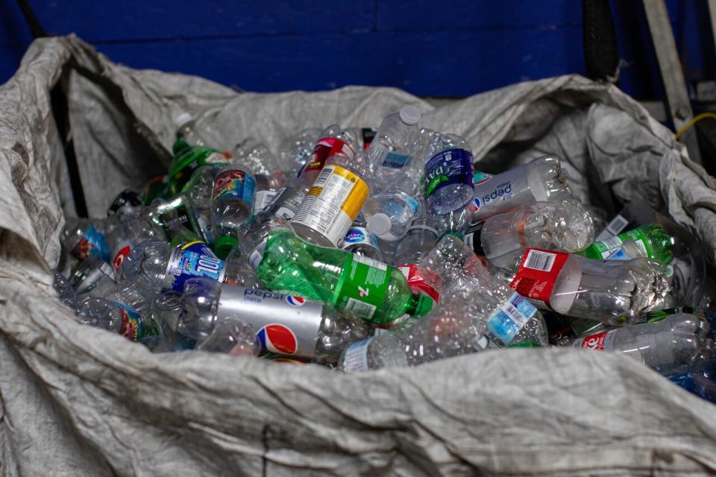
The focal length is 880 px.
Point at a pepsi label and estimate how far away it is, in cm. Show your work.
Location: (275, 319)
Edge pixels: (220, 296), (318, 337)
Apparent size = √((318 − 220)² + (337 − 296)²) = 106 px
True size ≈ 15.2 cm
Distance from the camera = focal length × true size / apparent size = 880 × 15.2 / 106 = 126.2 cm
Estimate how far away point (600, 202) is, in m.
1.82
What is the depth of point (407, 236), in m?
1.54
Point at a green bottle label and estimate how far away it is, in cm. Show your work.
Location: (362, 285)
Edge pixels: (353, 314), (370, 258)
Apparent size = √((370 − 353)² + (314 − 258)²) = 59 px
True size ≈ 8.6 cm
Distance from the camera = focal length × true size / apparent size = 880 × 8.6 / 59 = 128.3 cm
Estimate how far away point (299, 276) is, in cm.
138.8
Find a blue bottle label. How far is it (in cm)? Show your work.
Location: (193, 265)
Edge pixels: (166, 267), (224, 263)
Apparent size = √((224 − 166)² + (267 − 263)²) = 58 px
True size ≈ 9.1 cm
Distance from the camera = focal length × true size / apparent size = 880 × 9.1 / 58 = 138.1 cm
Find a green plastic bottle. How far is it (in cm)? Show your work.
Location: (338, 279)
Edge pixels: (263, 253), (430, 308)
Apparent size = √((430 − 263)² + (308 − 253)²) = 176 px
True size ≈ 27.4 cm
Distance from the camera = focal length × true size / apparent size = 880 × 27.4 / 176 = 137.0 cm
